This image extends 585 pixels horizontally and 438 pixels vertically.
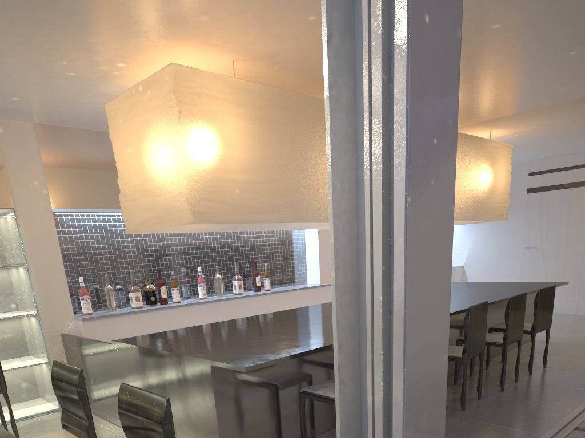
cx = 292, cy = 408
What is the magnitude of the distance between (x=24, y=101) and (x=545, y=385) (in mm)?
2382

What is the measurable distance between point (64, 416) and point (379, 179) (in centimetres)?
101

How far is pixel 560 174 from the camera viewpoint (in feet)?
12.3

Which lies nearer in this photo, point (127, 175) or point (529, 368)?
point (127, 175)

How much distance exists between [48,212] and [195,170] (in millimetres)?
1032

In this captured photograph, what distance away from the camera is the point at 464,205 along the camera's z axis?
2.51m

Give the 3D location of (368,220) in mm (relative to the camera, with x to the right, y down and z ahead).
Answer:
(124, -307, 770)

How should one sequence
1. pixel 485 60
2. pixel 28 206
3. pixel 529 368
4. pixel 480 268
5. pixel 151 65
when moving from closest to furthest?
1. pixel 151 65
2. pixel 485 60
3. pixel 28 206
4. pixel 529 368
5. pixel 480 268

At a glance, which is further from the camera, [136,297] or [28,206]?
[136,297]

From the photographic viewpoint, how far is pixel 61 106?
178cm

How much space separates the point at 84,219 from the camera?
228 centimetres

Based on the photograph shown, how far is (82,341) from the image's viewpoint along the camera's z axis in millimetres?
2015

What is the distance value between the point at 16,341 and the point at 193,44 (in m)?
1.39

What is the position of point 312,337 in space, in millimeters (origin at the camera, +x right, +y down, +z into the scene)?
(67, -238, 1588)

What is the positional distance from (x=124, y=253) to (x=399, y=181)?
81.6 inches

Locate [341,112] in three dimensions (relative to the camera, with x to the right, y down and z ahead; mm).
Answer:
(83, -496, 788)

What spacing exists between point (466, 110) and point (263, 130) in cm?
123

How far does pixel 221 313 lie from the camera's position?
269 cm

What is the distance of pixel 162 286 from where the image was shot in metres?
2.52

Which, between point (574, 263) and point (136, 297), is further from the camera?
point (574, 263)

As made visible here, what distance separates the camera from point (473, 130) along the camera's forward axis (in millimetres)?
2624

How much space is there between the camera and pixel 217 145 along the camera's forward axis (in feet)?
4.71

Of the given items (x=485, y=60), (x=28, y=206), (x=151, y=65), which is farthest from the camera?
(x=28, y=206)
